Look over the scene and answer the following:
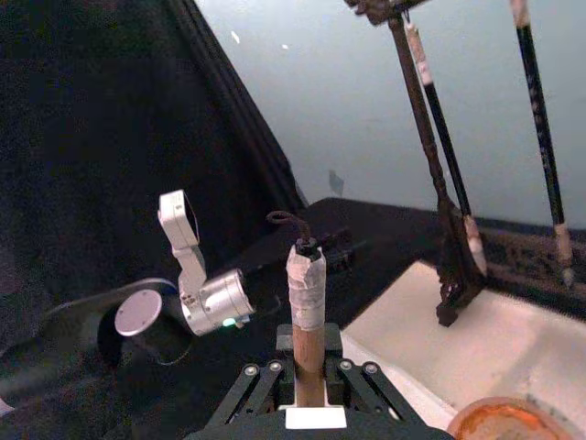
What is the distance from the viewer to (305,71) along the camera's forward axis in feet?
2.40

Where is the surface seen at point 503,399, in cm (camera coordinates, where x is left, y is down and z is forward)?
(-18.2, 15.3, 30.6)

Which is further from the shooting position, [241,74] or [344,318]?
[241,74]

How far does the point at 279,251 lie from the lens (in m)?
0.81

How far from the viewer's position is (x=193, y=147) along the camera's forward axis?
3.065 ft

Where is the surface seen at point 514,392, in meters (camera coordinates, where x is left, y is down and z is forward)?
(-0.202, 0.156, 0.324)

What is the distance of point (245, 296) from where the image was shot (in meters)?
0.41

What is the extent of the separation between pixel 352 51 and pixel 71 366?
23.64 inches

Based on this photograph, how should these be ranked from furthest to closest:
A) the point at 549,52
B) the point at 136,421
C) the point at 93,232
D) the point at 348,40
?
the point at 93,232 > the point at 348,40 > the point at 136,421 > the point at 549,52

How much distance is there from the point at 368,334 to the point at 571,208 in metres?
0.30

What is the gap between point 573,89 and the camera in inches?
15.05

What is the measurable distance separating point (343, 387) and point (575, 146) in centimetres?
44.3

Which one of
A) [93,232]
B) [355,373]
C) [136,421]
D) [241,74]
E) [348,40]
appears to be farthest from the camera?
[241,74]

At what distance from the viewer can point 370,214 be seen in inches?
29.86

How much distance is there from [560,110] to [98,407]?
1024mm

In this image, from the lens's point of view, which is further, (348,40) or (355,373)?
(348,40)

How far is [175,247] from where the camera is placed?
337 millimetres

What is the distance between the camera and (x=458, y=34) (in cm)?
44.5

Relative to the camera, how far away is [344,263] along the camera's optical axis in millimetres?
386

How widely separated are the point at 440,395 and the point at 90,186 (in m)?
0.79

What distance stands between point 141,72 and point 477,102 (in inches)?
29.32

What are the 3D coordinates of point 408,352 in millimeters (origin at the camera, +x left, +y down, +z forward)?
(-137, 153, 415)

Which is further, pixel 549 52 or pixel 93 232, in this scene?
pixel 93 232
